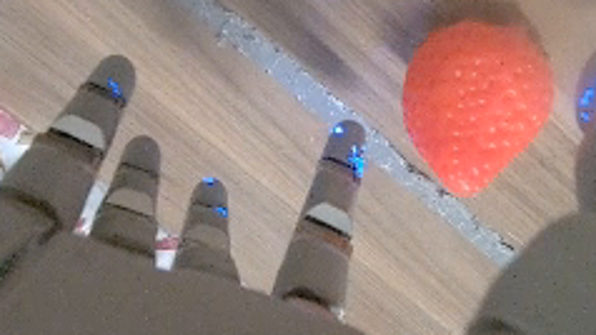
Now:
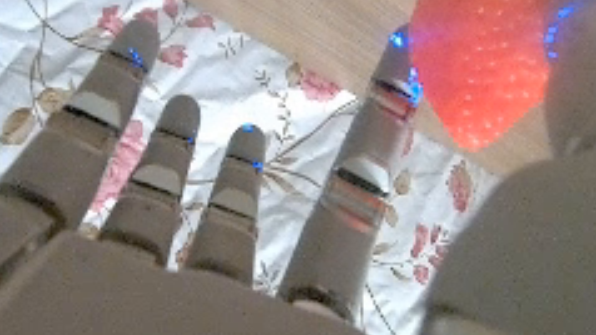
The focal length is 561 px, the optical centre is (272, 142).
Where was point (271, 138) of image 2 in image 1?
out of view
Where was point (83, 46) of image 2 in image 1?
hidden
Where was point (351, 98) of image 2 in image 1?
out of view
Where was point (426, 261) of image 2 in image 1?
out of view
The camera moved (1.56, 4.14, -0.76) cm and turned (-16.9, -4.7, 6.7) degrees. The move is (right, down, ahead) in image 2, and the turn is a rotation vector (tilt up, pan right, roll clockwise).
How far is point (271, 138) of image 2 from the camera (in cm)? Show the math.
In image 1: out of view, so can't triangulate
Estimated depth: about 50.1 cm
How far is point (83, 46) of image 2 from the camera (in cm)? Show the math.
In image 1: hidden, so can't triangulate
Estimated depth: about 44.4 cm
